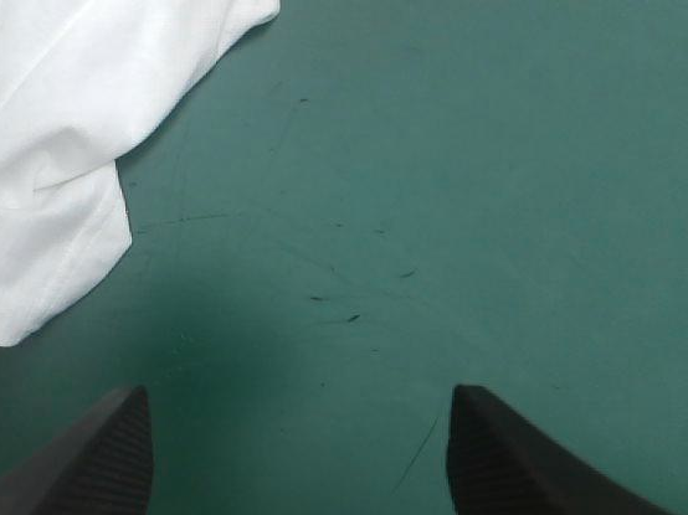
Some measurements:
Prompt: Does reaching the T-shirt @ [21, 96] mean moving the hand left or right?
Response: Left.

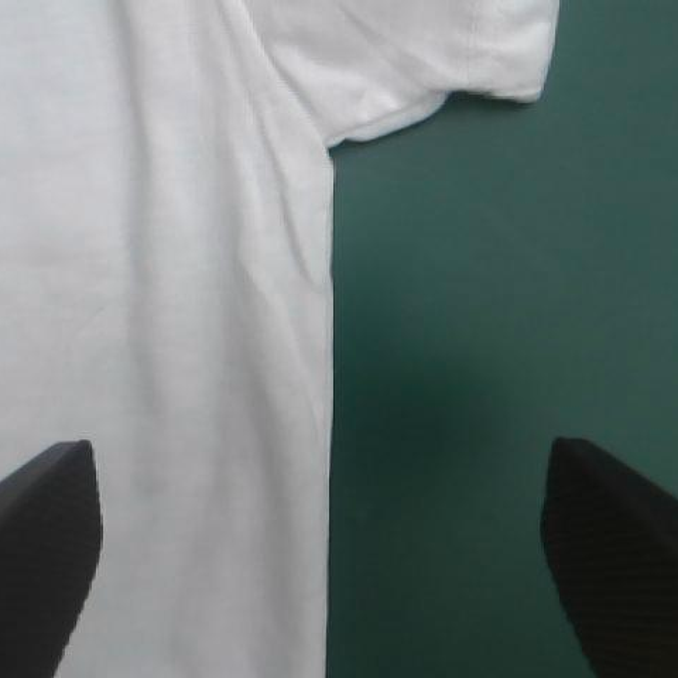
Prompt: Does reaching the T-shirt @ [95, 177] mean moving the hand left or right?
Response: Left.

